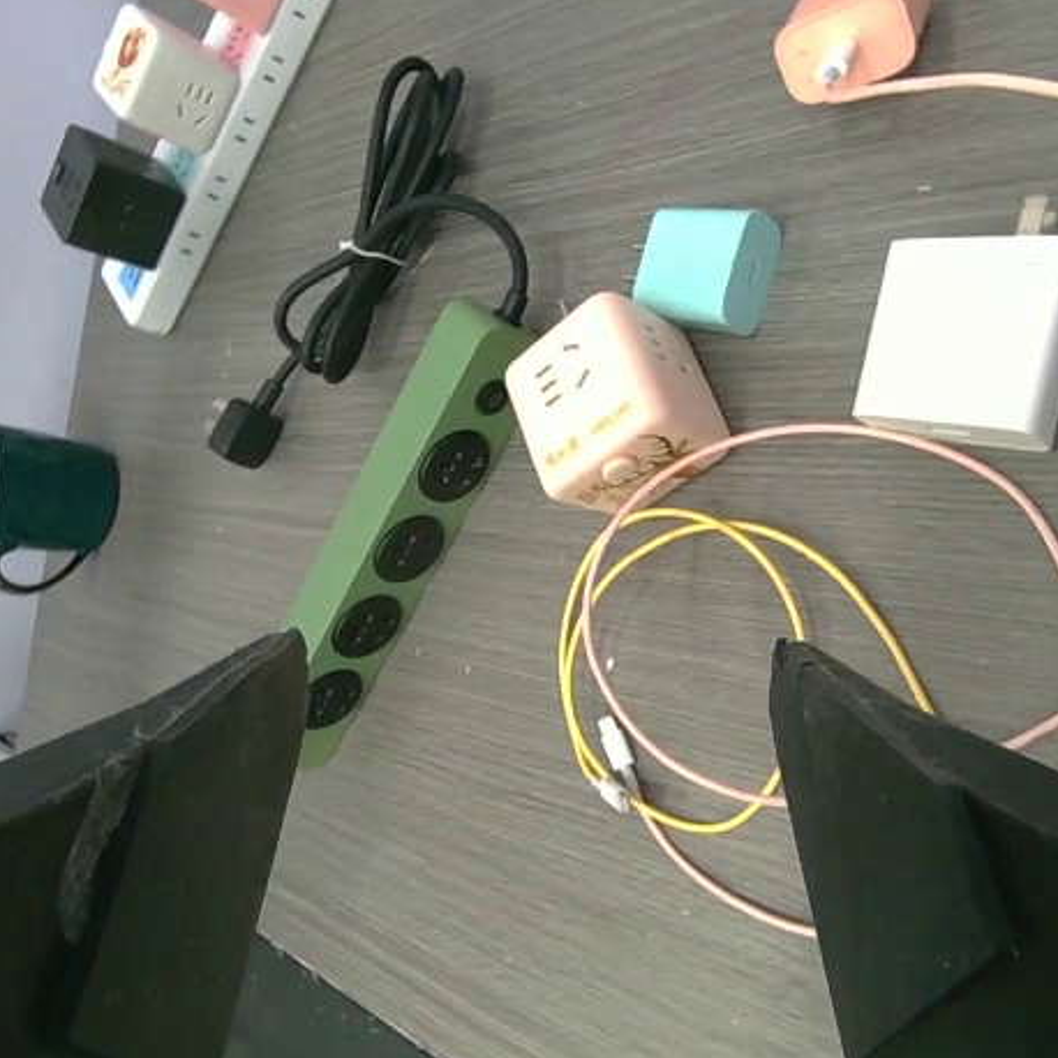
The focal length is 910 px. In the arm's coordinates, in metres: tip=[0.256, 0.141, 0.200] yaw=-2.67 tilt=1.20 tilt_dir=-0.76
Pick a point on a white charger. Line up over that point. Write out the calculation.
White charger: at (973, 343)
Where the gripper would land: (916, 692)
Error right in the image ~ 0.035 m
Error up in the image ~ 0.097 m
Image right, in the arm's axes = (cos(yaw), sin(yaw)) = (cos(-2.67), sin(-2.67)) = (-0.891, -0.454)
Image up, in the arm's axes = (-sin(yaw), cos(yaw)) = (0.454, -0.891)
Move = error right * image right + error up * image up = 0.035 * (-0.891, -0.454) + 0.097 * (0.454, -0.891) = (0.013, -0.102) m
Target = tip + move = (0.256, 0.141) + (0.013, -0.102) = (0.269, 0.039) m
Length of the move = sqrt(0.013**2 + (-0.102)**2) = 0.103 m
Lined up already (within 0.02 m)? 0.103 >= 0.02, so no
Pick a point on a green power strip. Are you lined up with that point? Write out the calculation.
Green power strip: at (407, 511)
Where the gripper would land: (916, 692)
Error right in the image ~ -0.201 m
Error up in the image ~ 0.081 m
Image right, in the arm's axes = (cos(yaw), sin(yaw)) = (cos(-2.67), sin(-2.67)) = (-0.891, -0.454)
Image up, in the arm's axes = (-sin(yaw), cos(yaw)) = (0.454, -0.891)
Move = error right * image right + error up * image up = -0.201 * (-0.891, -0.454) + 0.081 * (0.454, -0.891) = (0.216, 0.019) m
Target = tip + move = (0.256, 0.141) + (0.216, 0.019) = (0.472, 0.160) m
Length of the move = sqrt(0.216**2 + 0.019**2) = 0.217 m
Lined up (within 0.02 m)? 0.217 >= 0.02, so no
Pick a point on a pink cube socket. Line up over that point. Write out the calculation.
Pink cube socket: at (617, 396)
Where the gripper would land: (916, 692)
Error right in the image ~ -0.070 m
Error up in the image ~ 0.098 m
Image right, in the arm's axes = (cos(yaw), sin(yaw)) = (cos(-2.67), sin(-2.67)) = (-0.891, -0.454)
Image up, in the arm's axes = (-sin(yaw), cos(yaw)) = (0.454, -0.891)
Move = error right * image right + error up * image up = -0.070 * (-0.891, -0.454) + 0.098 * (0.454, -0.891) = (0.107, -0.056) m
Target = tip + move = (0.256, 0.141) + (0.107, -0.056) = (0.363, 0.085) m
Length of the move = sqrt(0.107**2 + (-0.056)**2) = 0.121 m
Lined up already (within 0.02 m)? 0.121 >= 0.02, so no
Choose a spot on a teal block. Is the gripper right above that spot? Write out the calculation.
Teal block: at (710, 269)
Where the gripper would land: (916, 692)
Error right in the image ~ -0.050 m
Error up in the image ~ 0.149 m
Image right, in the arm's axes = (cos(yaw), sin(yaw)) = (cos(-2.67), sin(-2.67)) = (-0.891, -0.454)
Image up, in the arm's axes = (-sin(yaw), cos(yaw)) = (0.454, -0.891)
Move = error right * image right + error up * image up = -0.050 * (-0.891, -0.454) + 0.149 * (0.454, -0.891) = (0.112, -0.110) m
Target = tip + move = (0.256, 0.141) + (0.112, -0.110) = (0.368, 0.031) m
Length of the move = sqrt(0.112**2 + (-0.110)**2) = 0.157 m
Lined up (within 0.02 m)? 0.157 >= 0.02, so no
